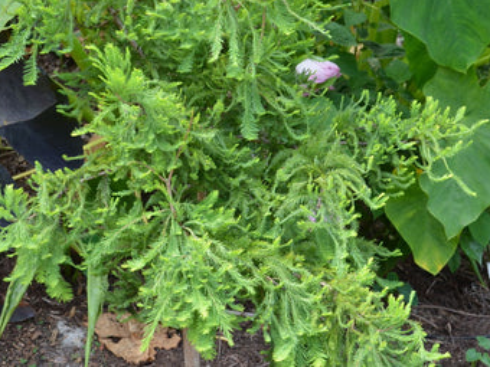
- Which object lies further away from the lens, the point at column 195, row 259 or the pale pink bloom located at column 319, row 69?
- the pale pink bloom located at column 319, row 69
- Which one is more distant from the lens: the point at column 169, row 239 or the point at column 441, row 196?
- the point at column 441, row 196
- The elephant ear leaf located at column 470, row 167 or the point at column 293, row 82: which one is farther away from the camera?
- the elephant ear leaf located at column 470, row 167
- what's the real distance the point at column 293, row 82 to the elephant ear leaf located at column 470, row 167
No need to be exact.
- 48 cm
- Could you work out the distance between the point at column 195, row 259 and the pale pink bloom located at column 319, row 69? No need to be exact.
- 55 cm
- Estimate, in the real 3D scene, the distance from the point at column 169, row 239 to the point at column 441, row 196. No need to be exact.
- 62 cm
